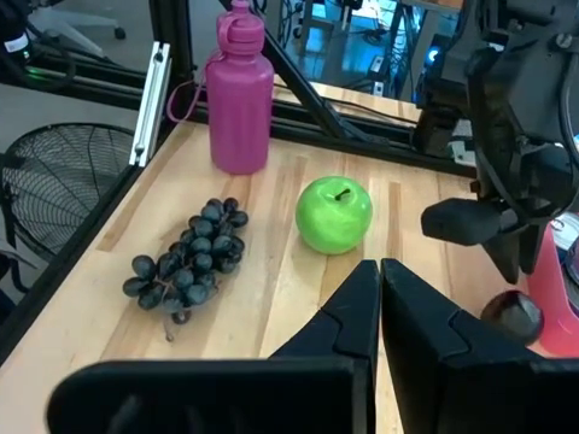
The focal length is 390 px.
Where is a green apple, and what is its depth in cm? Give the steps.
Location: (333, 212)
Opposite edges: (334, 176), (334, 253)
Span in the image = 253 - 176 = 77 px
Physical span ~ 7.9 cm
Distance from the camera = focal length * physical span / span in the image = 390 * 7.9 / 77 = 40.0 cm
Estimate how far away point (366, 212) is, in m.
0.40
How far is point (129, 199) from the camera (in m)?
0.43
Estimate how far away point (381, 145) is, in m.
0.56
